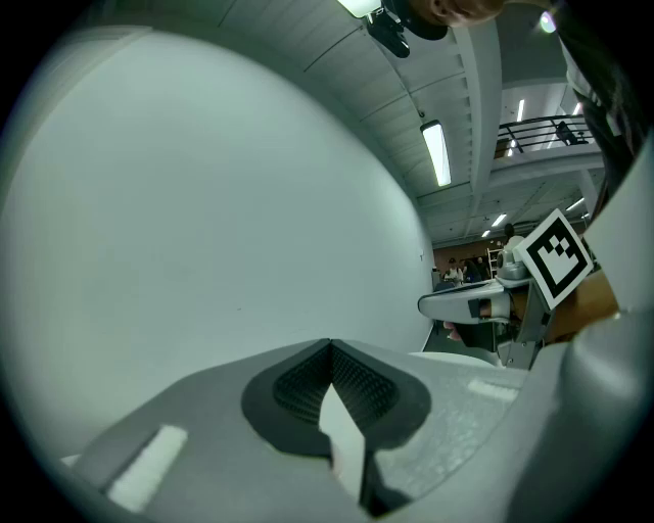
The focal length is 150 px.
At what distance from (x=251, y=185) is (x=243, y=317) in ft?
1.126

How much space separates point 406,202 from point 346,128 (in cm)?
122.3

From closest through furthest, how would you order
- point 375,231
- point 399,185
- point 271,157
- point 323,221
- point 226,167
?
point 226,167 → point 271,157 → point 323,221 → point 375,231 → point 399,185

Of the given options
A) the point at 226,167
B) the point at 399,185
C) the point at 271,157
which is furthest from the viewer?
the point at 399,185

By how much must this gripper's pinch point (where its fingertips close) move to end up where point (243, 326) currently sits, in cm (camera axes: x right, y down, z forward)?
(-20.3, 9.3, 20.2)

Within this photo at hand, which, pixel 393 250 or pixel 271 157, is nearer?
pixel 271 157

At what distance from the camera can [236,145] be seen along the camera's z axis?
34.3cm

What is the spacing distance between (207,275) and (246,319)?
0.427 feet

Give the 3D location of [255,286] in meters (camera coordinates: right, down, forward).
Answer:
(-0.177, 0.059, 0.351)

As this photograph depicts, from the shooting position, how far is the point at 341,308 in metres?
0.570

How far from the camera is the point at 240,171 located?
1.155 ft

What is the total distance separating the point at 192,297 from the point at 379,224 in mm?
995

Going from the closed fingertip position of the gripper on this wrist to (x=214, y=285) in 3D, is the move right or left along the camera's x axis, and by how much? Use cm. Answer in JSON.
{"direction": "left", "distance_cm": 25.0}

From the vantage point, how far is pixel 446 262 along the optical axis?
5060 mm

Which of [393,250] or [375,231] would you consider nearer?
[375,231]

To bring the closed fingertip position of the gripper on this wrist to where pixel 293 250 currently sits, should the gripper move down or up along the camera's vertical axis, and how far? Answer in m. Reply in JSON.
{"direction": "up", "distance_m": 0.087}

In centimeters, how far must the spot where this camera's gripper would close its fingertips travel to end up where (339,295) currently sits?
47.1

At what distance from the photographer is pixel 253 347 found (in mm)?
317

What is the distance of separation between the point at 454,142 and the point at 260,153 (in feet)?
7.335

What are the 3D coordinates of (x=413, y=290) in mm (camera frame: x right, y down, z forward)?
(815, 276, 1378)

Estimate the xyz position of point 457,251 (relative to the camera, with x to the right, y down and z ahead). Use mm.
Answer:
(4853, -396, 4881)

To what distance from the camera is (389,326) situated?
2.864 ft

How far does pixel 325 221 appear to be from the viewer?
57.9cm

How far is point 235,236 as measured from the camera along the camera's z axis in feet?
1.082

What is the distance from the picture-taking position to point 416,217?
212.9 cm

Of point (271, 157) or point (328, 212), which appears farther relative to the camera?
point (328, 212)

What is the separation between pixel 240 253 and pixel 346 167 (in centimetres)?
75.0
